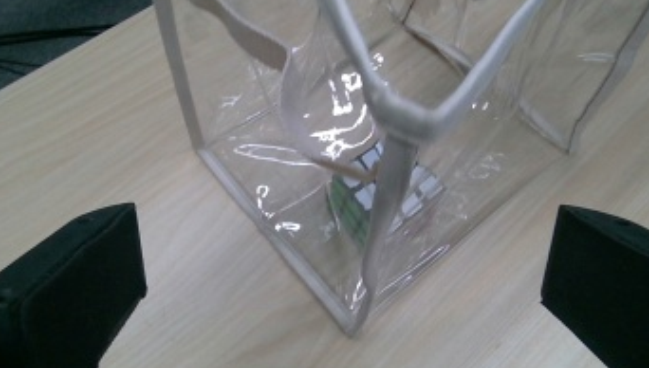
Which object has the greater depth, the point at <431, 131> or the point at <323, 57>? The point at <323, 57>
Need depth of the point at <391, 84> from the camera. I need it in centimeters. 38.9 cm
What's the camera's distance to the point at <259, 78> (centimeters)? 37.8 cm
Guess how far the point at <441, 158> is from the lens. I need it in centimeters. 35.5 cm
Depth to the point at <587, 293>, please. I need it in centimeters. 8.1 cm
